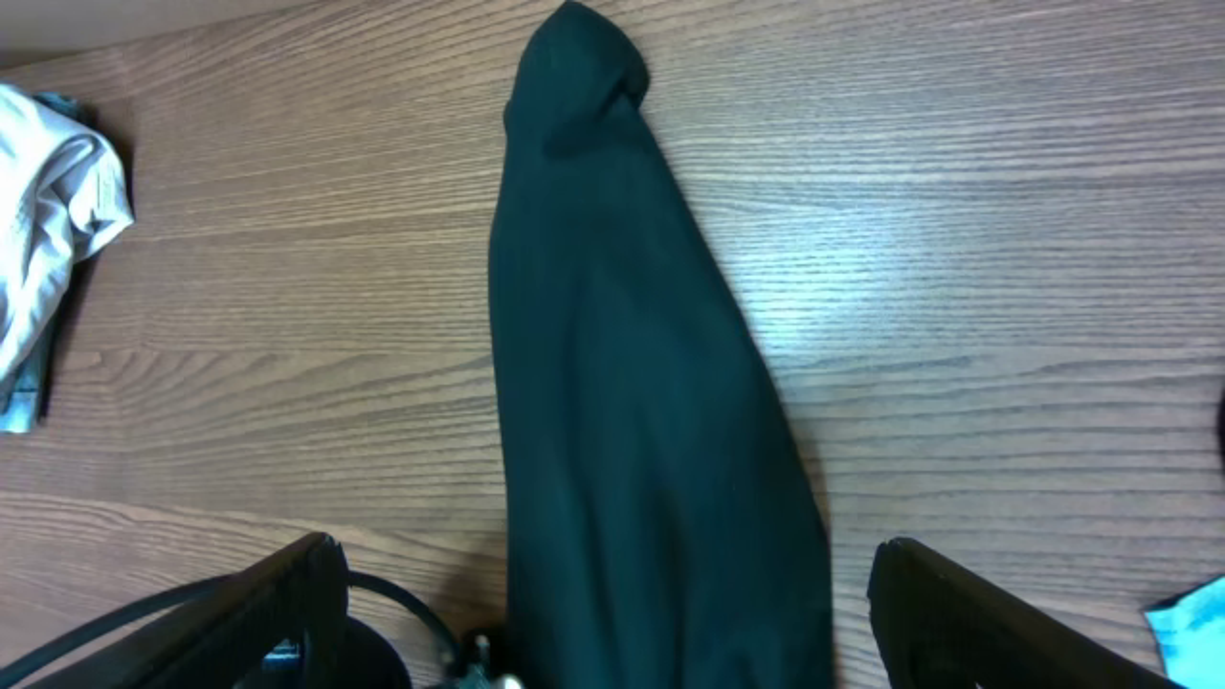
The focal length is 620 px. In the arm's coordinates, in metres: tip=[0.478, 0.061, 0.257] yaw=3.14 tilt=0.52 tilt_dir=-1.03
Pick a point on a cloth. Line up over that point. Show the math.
Cloth: at (670, 548)
Spot straight below the gripper: (742, 413)
Error right in the image ~ -0.039 m
Error up in the image ~ -0.077 m
Image right, in the arm's axes = (cos(yaw), sin(yaw)) = (cos(3.14), sin(3.14)) = (-1.000, 0.002)
Image up, in the arm's axes = (-sin(yaw), cos(yaw)) = (-0.002, -1.000)
Move = error right * image right + error up * image up = -0.039 * (-1.000, 0.002) + (-0.077) * (-0.002, -1.000) = (0.039, 0.077) m
New position = tip + move = (0.478, 0.061) + (0.039, 0.077) = (0.517, 0.138) m
Distance to move = sqrt(0.039**2 + 0.077**2) = 0.086 m
Already lined up (within 0.02 m)? 0.086 >= 0.02, so no
